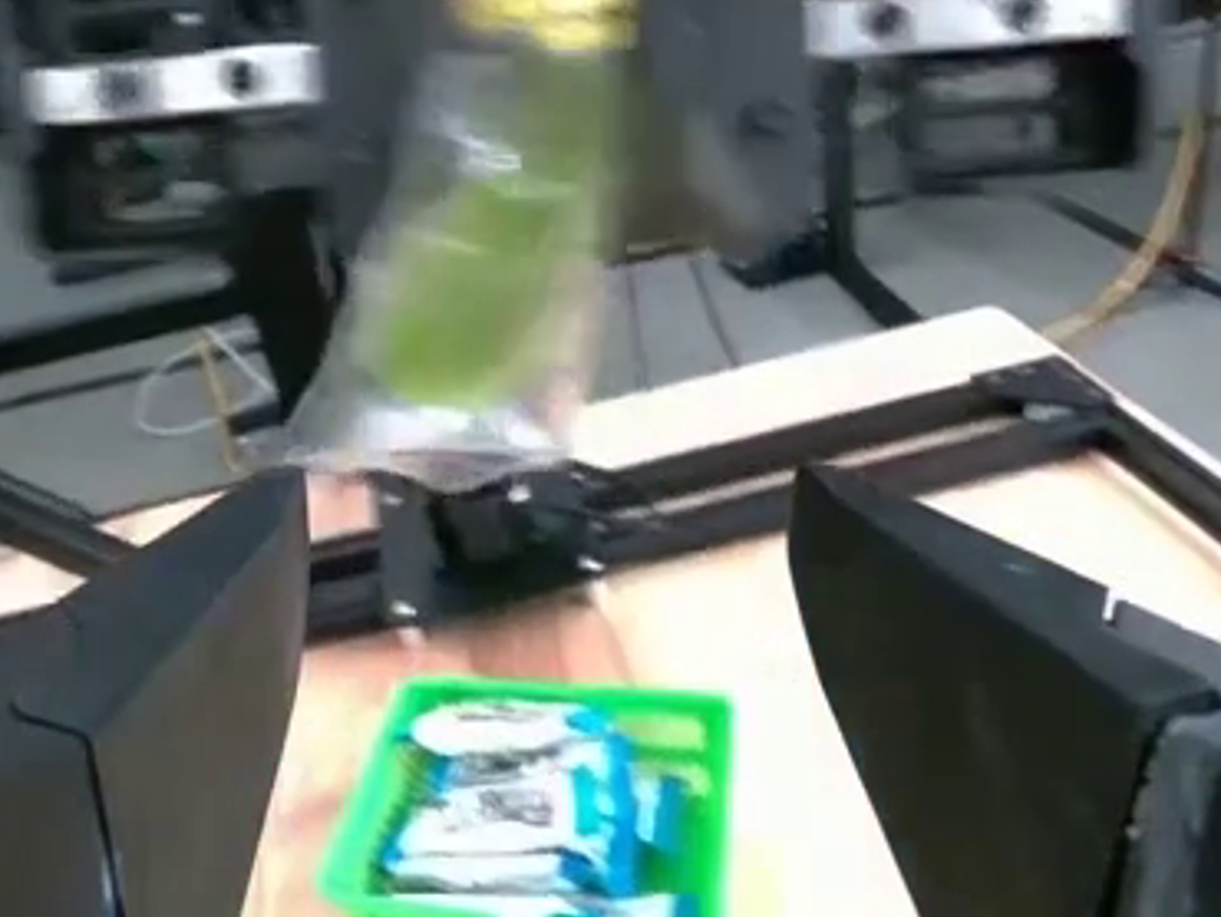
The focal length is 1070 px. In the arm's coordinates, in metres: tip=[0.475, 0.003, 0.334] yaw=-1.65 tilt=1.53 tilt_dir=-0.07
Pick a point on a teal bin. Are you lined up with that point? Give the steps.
Teal bin: at (681, 724)
Going straight down, the gripper lands at: (566, 506)
Offset right in the image ≈ 0.027 m
Offset up in the image ≈ 0.254 m, after correcting for the viewing angle (in raw pixels, the point is below the landing spot)
Image right, in the arm's axes = (cos(yaw), sin(yaw)) = (cos(-1.65), sin(-1.65)) = (-0.079, -0.997)
Image up, in the arm's axes = (-sin(yaw), cos(yaw)) = (0.997, -0.079)
Move = offset right × image right + offset up × image up = 0.027 × (-0.079, -0.997) + 0.254 × (0.997, -0.079) = (0.251, -0.047) m
Target = tip + move = (0.475, 0.003) + (0.251, -0.047) = (0.726, -0.044) m
Length of the move = √(0.251² + (-0.047)²) = 0.255 m
Lined up (within 0.02 m)? 0.255 ≥ 0.02, so no
